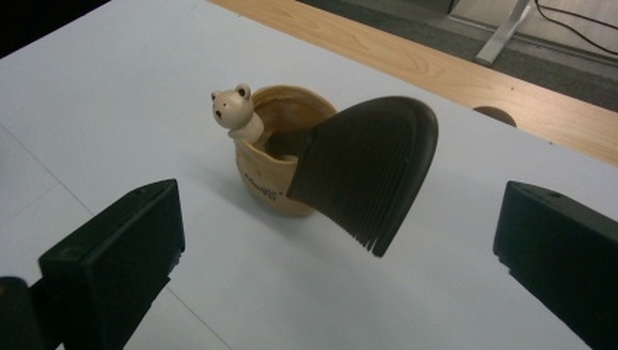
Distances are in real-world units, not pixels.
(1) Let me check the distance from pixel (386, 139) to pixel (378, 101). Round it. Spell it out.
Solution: two centimetres
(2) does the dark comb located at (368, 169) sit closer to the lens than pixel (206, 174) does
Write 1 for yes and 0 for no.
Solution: 1
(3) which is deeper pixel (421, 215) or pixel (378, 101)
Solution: pixel (421, 215)
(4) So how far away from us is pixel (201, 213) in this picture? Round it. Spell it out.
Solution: twenty-seven centimetres
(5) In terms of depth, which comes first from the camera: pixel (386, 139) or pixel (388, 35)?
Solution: pixel (386, 139)
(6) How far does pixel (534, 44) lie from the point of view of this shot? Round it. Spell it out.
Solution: one hundred forty-two centimetres
